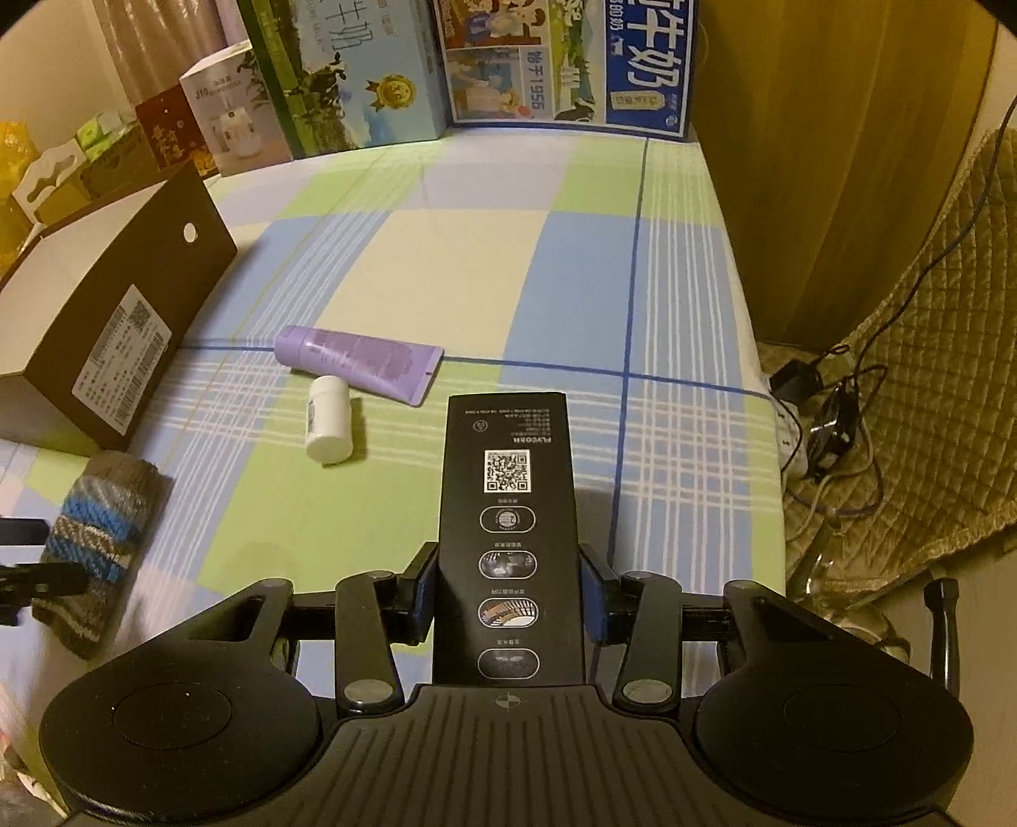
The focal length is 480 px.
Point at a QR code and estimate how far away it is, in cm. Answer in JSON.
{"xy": [506, 469], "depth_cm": 12.6}
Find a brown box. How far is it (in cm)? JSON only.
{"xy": [103, 354], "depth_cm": 25.2}
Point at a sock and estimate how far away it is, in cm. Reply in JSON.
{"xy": [121, 506], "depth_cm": 22.7}
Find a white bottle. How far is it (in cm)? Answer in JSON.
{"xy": [330, 429], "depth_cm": 24.7}
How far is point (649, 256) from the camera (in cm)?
33.1
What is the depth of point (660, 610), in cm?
8.0
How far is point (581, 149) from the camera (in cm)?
43.4
